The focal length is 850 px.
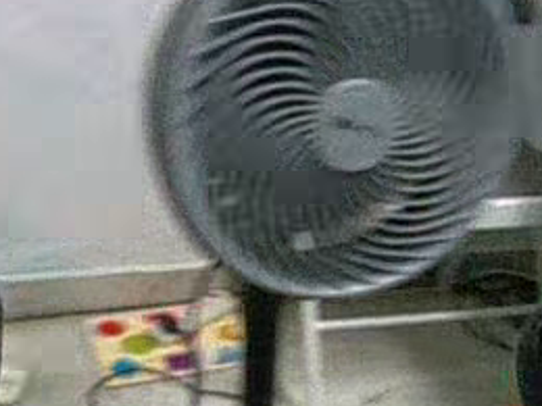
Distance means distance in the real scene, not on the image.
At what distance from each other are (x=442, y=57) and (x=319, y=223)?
13.5 centimetres

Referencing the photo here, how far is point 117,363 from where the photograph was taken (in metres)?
1.324

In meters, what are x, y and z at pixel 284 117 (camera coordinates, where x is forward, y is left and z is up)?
(0.549, -0.008, 0.053)

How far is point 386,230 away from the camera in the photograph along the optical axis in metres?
0.585

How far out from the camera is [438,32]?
0.568 metres

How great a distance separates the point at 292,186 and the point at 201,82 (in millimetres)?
93

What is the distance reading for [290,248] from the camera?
1.882 feet

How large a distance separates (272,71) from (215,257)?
0.408 feet

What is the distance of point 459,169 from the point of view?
1.934 feet

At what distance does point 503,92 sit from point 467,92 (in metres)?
0.025

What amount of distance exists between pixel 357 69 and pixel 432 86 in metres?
0.056

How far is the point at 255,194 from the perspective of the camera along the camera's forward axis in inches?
22.02

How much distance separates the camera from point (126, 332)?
4.563 feet

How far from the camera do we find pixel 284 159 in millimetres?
557

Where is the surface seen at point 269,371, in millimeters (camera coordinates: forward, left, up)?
(744, 1, -149)

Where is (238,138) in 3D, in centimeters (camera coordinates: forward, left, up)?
(54.5, 2.1, 4.0)

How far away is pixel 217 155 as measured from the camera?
54.4 cm
